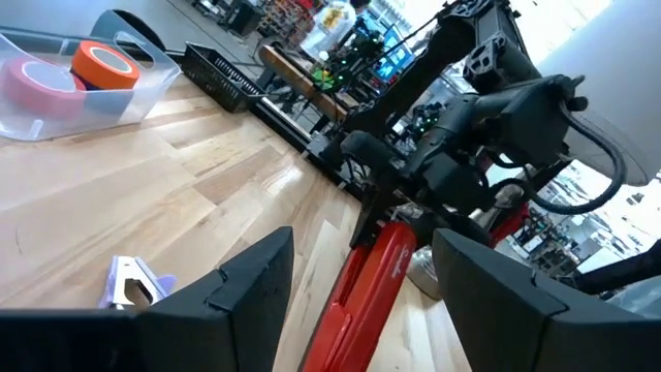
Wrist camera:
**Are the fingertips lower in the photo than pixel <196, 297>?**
No.

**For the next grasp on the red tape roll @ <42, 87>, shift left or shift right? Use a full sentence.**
To line up with the red tape roll @ <42, 87>, the gripper must shift left.

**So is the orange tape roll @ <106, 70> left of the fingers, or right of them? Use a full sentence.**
Measured against the claw, the orange tape roll @ <106, 70> lies left.

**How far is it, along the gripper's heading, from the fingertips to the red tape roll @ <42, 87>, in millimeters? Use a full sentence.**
The forward offset of the red tape roll @ <42, 87> from the gripper's fingertips along the gripper's pointing direction is 174 mm.

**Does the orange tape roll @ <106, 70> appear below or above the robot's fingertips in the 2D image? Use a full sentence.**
The orange tape roll @ <106, 70> appears above the robot's fingertips in the 2D image.

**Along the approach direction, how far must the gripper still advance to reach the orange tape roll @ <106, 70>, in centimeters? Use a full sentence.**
Measured along the approach axis, the fingertips are short of the orange tape roll @ <106, 70> by 28.4 cm.

